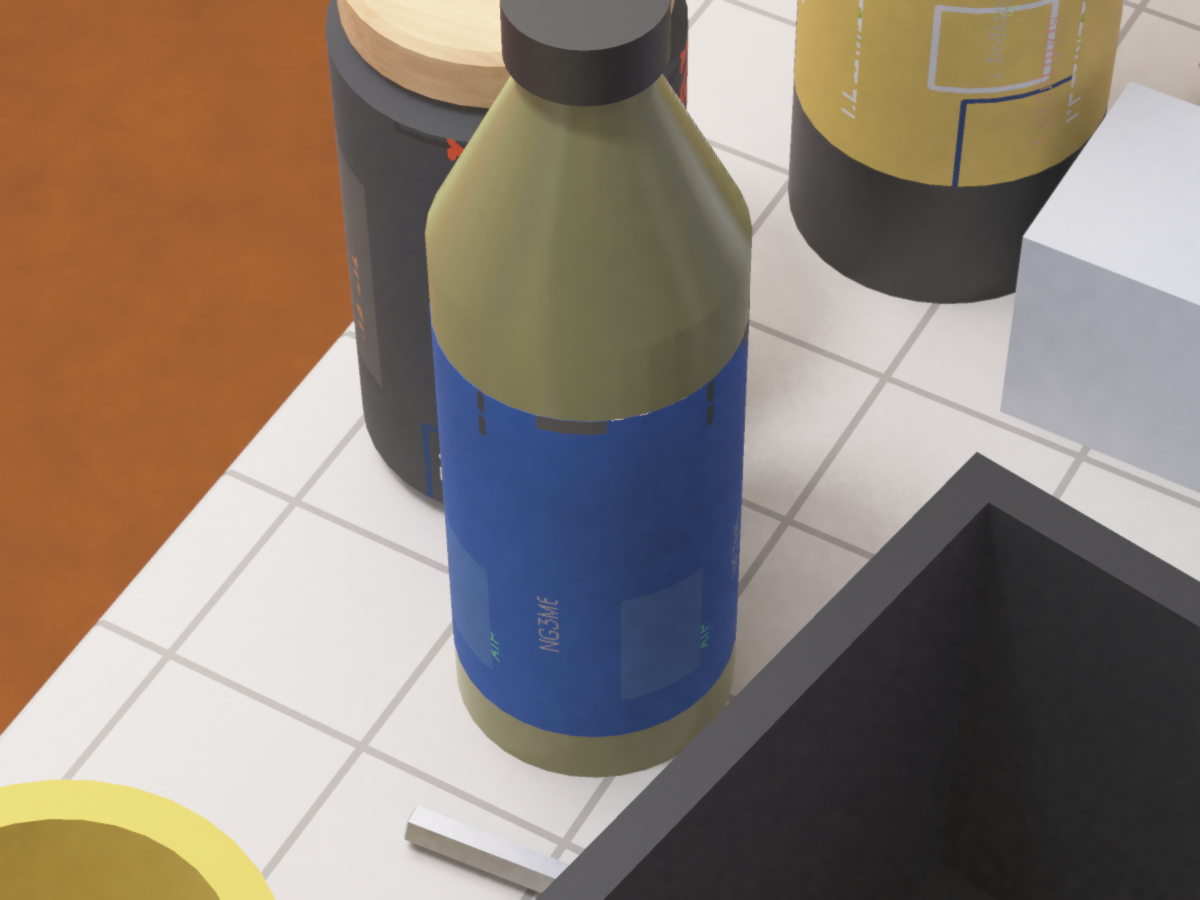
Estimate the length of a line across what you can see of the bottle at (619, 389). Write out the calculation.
True size ≈ 6.0 cm
Edge pixels: (436, 389), (746, 389)
Apparent size = 746 − 436 = 310 px
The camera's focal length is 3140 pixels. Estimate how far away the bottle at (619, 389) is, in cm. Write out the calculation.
Depth = focal length × true size ÷ apparent size = 3140 × 6.0 ÷ 310 = 60.8 cm
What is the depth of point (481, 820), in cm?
66.5
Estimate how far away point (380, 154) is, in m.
0.640
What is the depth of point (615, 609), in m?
0.628
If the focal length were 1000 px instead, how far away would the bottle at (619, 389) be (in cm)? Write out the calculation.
Depth = focal length × true size ÷ apparent size = 1000 × 6.0 ÷ 310 = 19.4 cm
